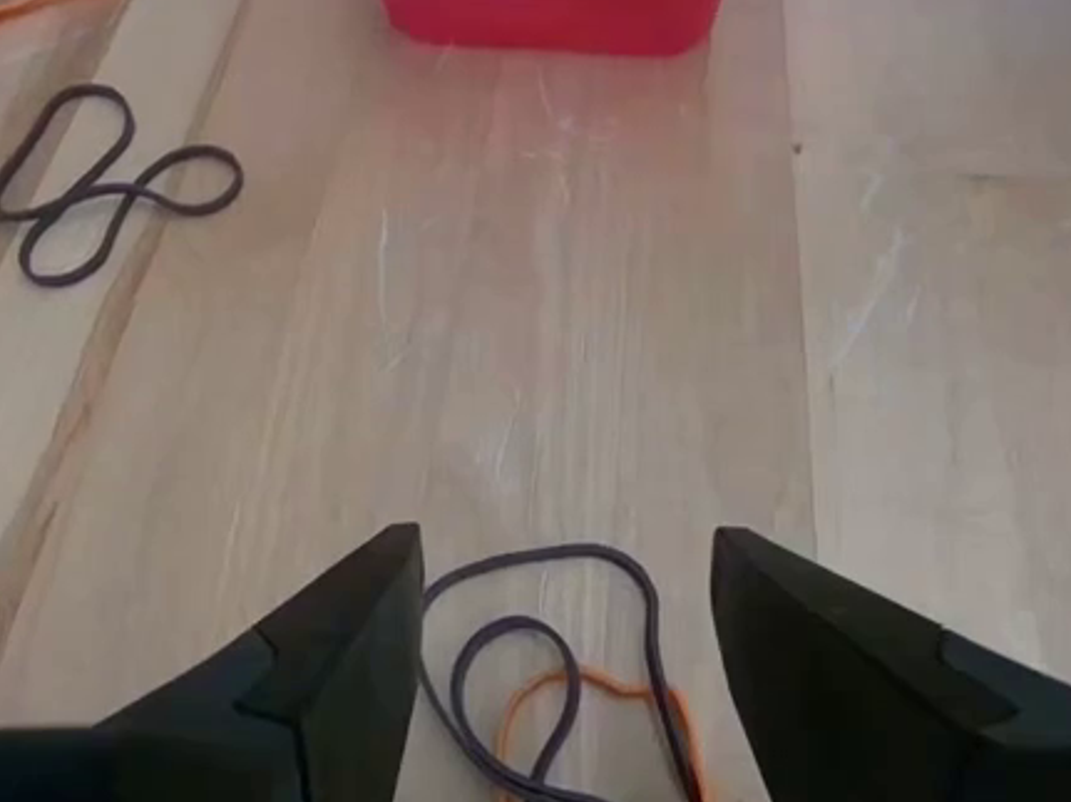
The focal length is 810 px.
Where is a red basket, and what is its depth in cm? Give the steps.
Pixel: (585, 13)
Edges: (391, 14), (714, 14)
Apparent size = 714 - 391 = 323 px
Real size ≈ 10.4 cm
Distance = focal length × real size / apparent size = 810 × 10.4 / 323 = 26.1 cm
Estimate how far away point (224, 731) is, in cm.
5.7
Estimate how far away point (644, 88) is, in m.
0.26
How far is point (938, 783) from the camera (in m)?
0.06
